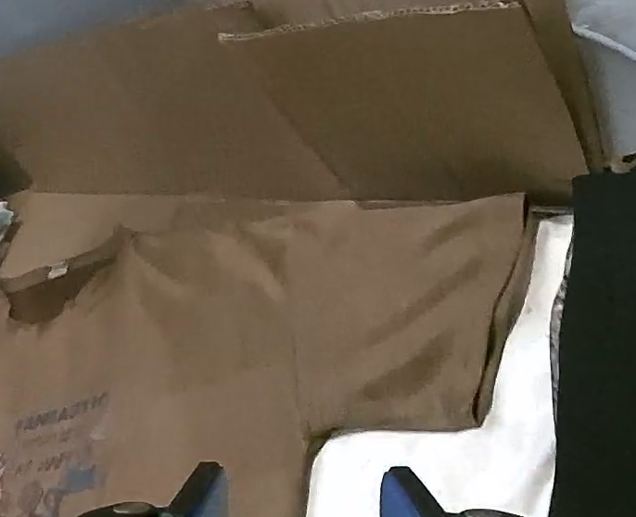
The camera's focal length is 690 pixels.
camera to the spot at pixel <379, 172> distance pls
No need to be exact.
About 23 inches.
I want to know how far the spot at pixel <192, 374> is from the camera. No need to be exact.
Its depth is about 22 inches.
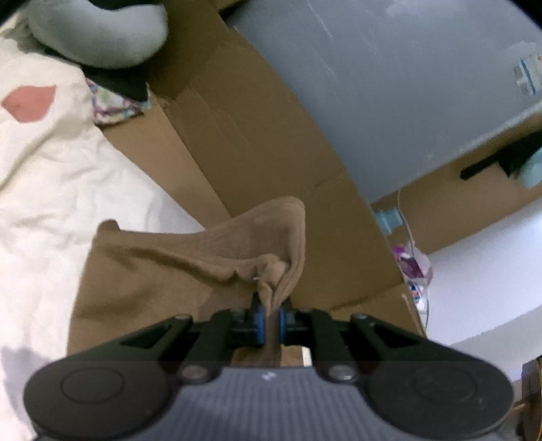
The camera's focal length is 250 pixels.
camera to the spot at pixel <317, 123> distance pls
No need to be exact.
About 16 inches.
I want to know how far the spot at pixel <467, 336> is from the camera. No need to be exact.
Its depth is about 17 inches.
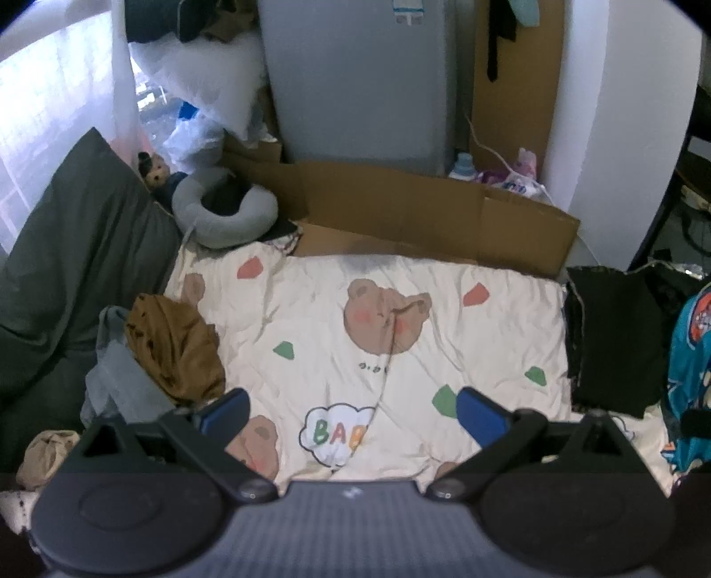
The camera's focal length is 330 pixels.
camera to the spot at pixel <389, 413> distance pls
No need to be exact.
About 24 inches.
I want to know how far the spot at pixel <536, 148> is from the camera. No need to be exact.
Its depth is about 32 inches.
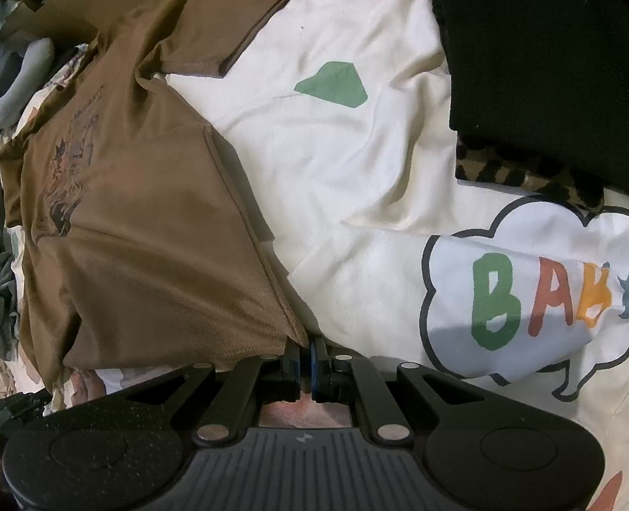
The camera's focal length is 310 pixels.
camera to the spot at pixel <254, 17> distance pls
No need to be exact.
About 9 inches.
I want to know how far the spot at pixel <430, 24> is from the camera. No need to be exact.
Its depth is about 7 inches.
